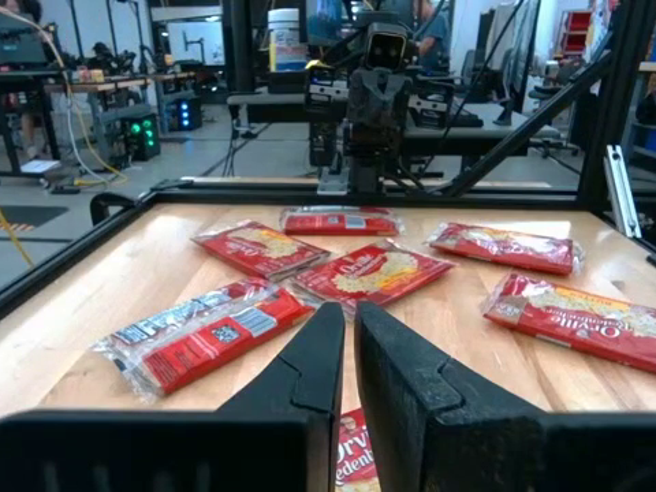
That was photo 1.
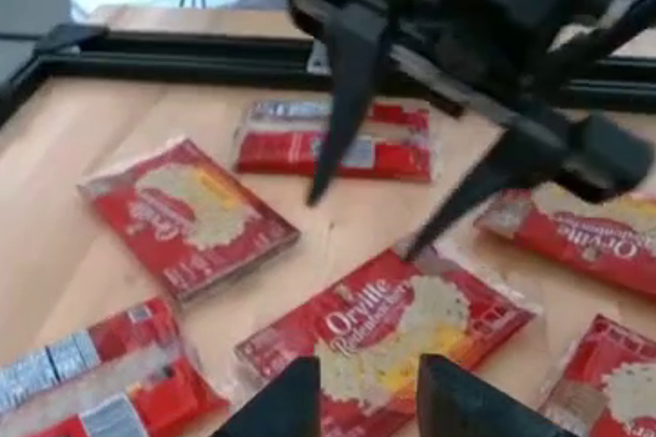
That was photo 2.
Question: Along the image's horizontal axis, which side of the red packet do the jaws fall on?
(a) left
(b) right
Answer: (a)

